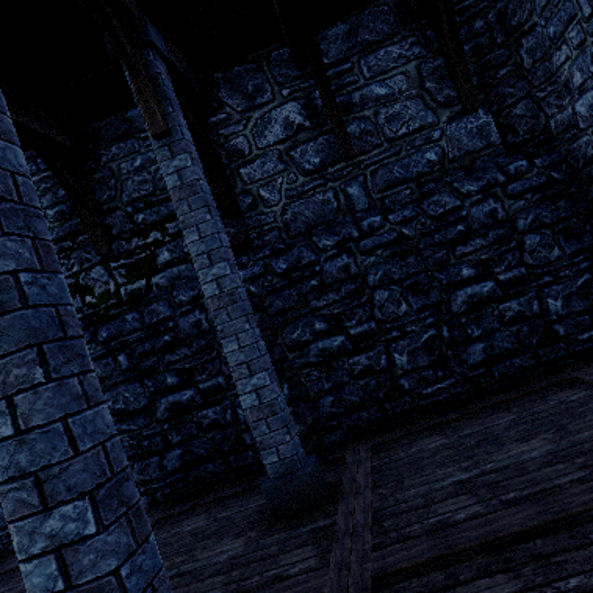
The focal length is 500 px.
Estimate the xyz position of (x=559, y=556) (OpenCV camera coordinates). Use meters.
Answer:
(1.54, 1.51, 2.85)

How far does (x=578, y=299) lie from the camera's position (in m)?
6.56

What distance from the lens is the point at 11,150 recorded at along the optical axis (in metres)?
2.28

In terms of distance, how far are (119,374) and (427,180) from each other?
547 centimetres

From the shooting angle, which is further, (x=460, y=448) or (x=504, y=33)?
(x=504, y=33)

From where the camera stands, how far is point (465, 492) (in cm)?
413

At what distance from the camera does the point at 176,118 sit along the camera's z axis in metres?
5.40

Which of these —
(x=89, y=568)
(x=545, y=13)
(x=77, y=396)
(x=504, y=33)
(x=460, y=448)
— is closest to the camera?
(x=89, y=568)

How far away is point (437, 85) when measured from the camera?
7.35 m

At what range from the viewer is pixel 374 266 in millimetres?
7100

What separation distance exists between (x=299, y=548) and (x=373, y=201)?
494 centimetres

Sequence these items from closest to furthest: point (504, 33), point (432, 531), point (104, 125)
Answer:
point (432, 531)
point (504, 33)
point (104, 125)

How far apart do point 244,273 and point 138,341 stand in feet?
6.40

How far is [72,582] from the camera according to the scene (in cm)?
196

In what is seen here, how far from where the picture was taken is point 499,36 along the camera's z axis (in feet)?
23.6

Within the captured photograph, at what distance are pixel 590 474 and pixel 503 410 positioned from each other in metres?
2.25

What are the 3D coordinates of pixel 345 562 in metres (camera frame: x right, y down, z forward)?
(0.37, 1.96, 3.69)

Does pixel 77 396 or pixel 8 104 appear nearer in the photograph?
pixel 77 396

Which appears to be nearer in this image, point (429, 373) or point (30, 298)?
point (30, 298)

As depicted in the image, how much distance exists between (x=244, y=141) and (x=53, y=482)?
21.6ft

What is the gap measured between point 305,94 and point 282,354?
3.96 meters

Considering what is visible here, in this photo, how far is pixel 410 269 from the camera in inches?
277

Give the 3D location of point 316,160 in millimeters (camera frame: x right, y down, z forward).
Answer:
(334, -2084, 7621)
